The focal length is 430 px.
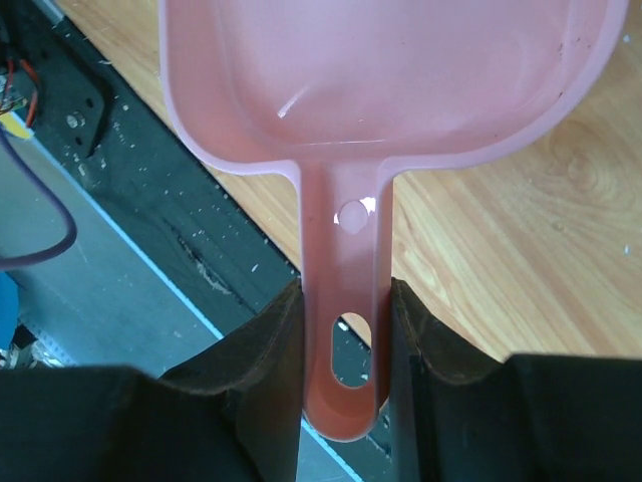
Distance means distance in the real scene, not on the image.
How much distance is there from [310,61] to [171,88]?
48 mm

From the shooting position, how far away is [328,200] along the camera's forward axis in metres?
0.125

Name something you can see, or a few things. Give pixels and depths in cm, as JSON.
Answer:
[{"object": "pink plastic dustpan", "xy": [376, 70], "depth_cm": 13.8}]

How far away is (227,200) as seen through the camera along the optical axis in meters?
0.277

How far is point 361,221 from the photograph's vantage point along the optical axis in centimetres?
12.1

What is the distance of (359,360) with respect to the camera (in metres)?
0.292

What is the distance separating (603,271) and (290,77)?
0.500ft

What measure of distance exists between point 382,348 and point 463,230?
102 mm

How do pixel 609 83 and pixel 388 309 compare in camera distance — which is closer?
pixel 388 309

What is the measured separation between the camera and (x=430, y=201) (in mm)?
204

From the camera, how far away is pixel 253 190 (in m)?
0.261

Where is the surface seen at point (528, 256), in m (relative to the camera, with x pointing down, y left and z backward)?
(0.007, -0.095, -0.192)

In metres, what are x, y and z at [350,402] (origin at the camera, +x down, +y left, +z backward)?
(0.049, -0.009, -0.130)

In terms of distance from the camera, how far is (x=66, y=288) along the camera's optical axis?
475 mm

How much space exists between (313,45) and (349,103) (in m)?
0.024

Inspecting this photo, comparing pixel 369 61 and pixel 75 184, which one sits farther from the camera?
pixel 75 184

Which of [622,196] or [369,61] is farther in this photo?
[622,196]

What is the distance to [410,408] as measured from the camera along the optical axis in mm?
69
